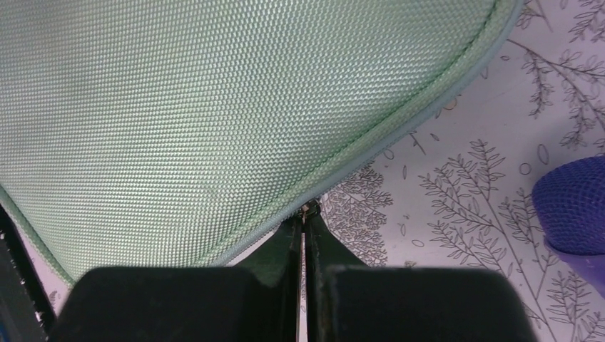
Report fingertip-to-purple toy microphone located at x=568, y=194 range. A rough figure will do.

Approx. 12cm

